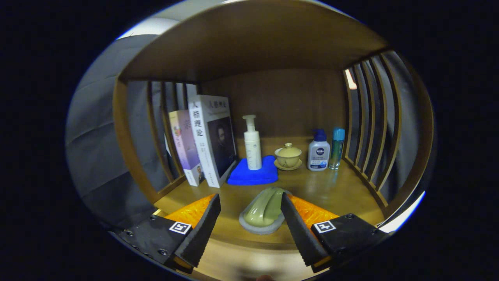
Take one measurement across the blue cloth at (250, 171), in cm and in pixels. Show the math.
Real size ≈ 13.1 cm
Opposite edges: (230, 174), (277, 168)
Size in the image = √((277 - 230)² + (174 - 168)²) = 47 px
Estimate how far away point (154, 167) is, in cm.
29.8
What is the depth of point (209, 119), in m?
0.286
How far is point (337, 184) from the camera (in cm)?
26.3
